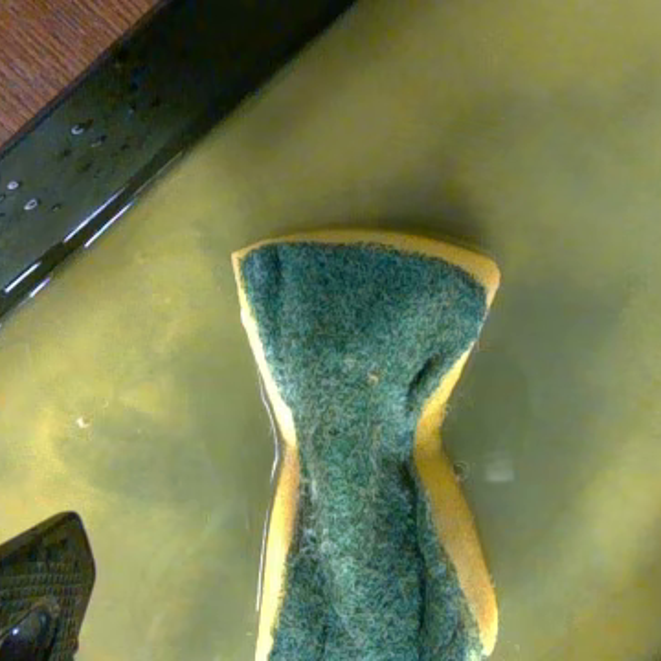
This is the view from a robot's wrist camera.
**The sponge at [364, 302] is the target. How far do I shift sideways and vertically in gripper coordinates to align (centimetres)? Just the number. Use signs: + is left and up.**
(0.4, 2.7)

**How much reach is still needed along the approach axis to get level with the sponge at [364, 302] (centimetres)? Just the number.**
3.4

